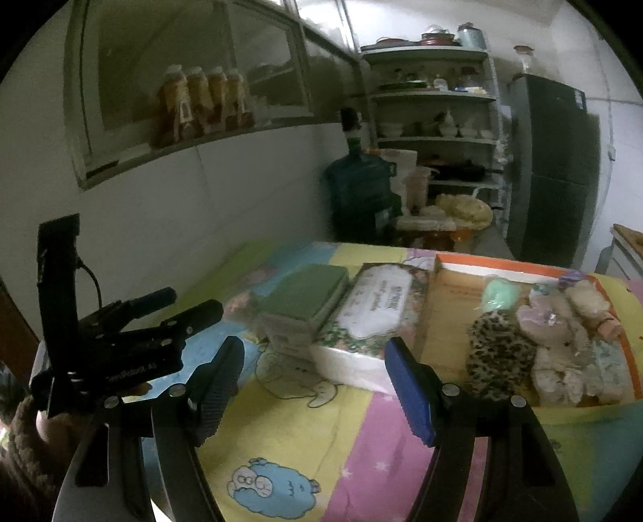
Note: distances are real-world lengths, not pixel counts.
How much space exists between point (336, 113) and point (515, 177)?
148.8 cm

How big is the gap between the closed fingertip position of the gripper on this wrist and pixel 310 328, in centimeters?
8.9

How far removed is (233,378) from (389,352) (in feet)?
0.238

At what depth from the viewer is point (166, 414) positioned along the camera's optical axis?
0.060 meters

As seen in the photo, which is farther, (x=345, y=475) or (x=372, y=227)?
(x=372, y=227)

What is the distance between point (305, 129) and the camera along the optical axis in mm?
803

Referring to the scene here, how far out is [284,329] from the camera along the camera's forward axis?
23.7 centimetres

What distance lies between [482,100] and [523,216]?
937mm

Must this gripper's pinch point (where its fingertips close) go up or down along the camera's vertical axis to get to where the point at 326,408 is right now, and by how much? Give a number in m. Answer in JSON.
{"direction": "down", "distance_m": 0.086}

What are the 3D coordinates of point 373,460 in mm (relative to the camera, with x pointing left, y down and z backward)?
(-46, 146, -152)

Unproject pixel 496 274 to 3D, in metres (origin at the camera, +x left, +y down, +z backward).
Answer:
(-0.259, -0.001, -0.289)

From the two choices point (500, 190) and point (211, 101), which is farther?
point (500, 190)

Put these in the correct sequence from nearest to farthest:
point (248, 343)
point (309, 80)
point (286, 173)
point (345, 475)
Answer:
1. point (345, 475)
2. point (248, 343)
3. point (286, 173)
4. point (309, 80)

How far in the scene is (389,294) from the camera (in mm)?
233

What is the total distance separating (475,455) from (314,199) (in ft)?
2.976

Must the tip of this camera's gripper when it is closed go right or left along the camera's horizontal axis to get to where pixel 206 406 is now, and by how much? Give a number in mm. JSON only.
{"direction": "left", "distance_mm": 39}

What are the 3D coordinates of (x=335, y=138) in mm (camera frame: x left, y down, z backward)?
(-93, -648, -1048)

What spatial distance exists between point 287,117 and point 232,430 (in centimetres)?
103.0

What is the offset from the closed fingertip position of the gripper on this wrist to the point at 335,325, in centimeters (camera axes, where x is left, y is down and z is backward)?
(-1.6, 0.7, -8.5)

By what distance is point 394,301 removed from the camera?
8.82 inches

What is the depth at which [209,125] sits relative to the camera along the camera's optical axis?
0.431 metres

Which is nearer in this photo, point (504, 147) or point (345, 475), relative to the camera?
point (345, 475)

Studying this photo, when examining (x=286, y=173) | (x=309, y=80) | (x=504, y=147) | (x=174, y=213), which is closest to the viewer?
(x=174, y=213)

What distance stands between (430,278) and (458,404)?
239 mm

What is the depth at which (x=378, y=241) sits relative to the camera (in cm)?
98.7

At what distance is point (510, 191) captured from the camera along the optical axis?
1513mm

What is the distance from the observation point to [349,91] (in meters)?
1.493
